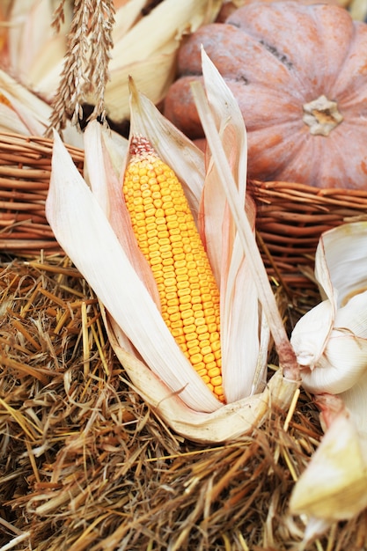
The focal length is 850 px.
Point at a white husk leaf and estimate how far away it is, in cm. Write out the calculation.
Position in the image: (247, 236)
Edges: (194, 83), (295, 378)
Size in pixels = √((295 − 194)² + (378 − 83)²) = 312 px
Actual size ≈ 19.7 cm
Depth = focal length × actual size ÷ size in pixels = 850 × 19.7 ÷ 312 = 53.7 cm
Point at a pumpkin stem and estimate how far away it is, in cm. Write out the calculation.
Position in the image: (321, 115)
Edges: (318, 98), (326, 135)
Size in pixels = √((326 − 318)² + (135 − 98)²) = 38 px
Actual size ≈ 3.1 cm
Depth = focal length × actual size ÷ size in pixels = 850 × 3.1 ÷ 38 = 69.3 cm
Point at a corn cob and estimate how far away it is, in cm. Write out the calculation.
Position in the image: (176, 260)
Edges: (136, 136), (221, 400)
Size in pixels = √((221 − 136)² + (400 − 136)²) = 277 px
Actual size ≈ 19.5 cm
Depth = focal length × actual size ÷ size in pixels = 850 × 19.5 ÷ 277 = 59.8 cm
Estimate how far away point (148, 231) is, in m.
0.600
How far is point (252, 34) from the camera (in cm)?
73.8
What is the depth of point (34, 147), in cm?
64.0
